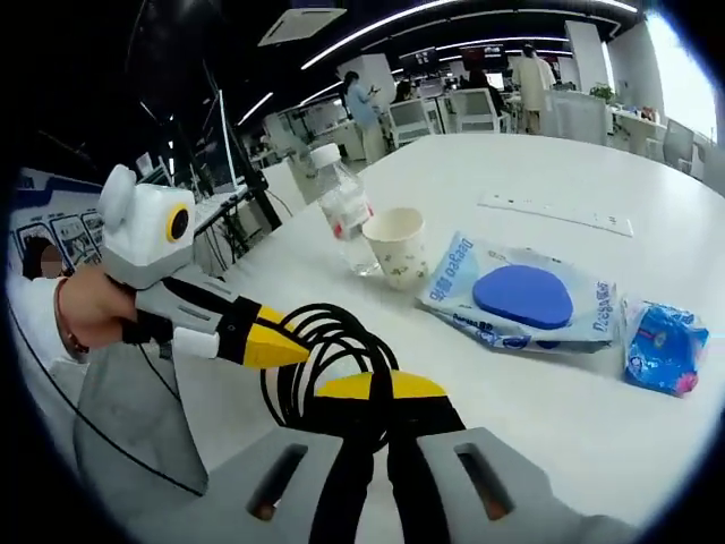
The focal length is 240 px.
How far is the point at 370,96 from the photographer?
2.885m

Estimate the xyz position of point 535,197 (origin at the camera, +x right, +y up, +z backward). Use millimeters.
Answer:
(290, 121, -354)

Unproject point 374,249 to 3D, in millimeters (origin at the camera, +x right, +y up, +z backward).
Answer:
(-2, 16, -258)

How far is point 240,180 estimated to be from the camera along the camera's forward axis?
0.580 meters

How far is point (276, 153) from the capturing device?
449.3cm

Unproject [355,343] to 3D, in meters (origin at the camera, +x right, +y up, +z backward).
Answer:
(-0.022, -0.086, -0.248)

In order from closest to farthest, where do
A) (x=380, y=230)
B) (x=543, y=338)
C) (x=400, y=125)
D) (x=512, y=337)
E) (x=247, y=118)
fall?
(x=543, y=338) → (x=512, y=337) → (x=380, y=230) → (x=400, y=125) → (x=247, y=118)

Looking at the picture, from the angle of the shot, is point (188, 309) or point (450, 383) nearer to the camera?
point (188, 309)

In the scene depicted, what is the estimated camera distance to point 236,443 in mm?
173

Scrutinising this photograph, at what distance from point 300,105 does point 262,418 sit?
18.653ft

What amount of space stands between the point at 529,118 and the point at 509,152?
2.095 meters

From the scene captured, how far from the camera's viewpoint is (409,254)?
24.6 centimetres

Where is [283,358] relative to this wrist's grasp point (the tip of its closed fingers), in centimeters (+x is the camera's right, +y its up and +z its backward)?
(-7.2, -0.7, -1.4)

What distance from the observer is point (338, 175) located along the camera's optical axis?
25.5 cm

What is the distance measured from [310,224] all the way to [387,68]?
558.2cm

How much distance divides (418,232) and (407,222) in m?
0.041

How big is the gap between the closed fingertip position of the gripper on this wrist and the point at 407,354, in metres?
0.100

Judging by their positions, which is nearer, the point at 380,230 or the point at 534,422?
the point at 534,422

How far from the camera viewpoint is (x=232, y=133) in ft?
1.637

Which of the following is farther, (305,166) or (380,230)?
(305,166)

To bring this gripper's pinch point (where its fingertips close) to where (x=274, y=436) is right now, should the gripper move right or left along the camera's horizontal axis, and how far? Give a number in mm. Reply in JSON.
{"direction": "left", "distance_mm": 40}

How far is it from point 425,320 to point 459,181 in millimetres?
364

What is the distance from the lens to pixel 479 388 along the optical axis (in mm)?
170

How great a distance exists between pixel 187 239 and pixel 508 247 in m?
0.332

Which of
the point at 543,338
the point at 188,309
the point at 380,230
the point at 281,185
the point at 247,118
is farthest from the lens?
the point at 247,118

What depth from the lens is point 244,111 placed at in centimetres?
378.8

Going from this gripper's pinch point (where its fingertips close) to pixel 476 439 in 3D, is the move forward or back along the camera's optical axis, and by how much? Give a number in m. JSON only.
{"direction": "back", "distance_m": 0.079}
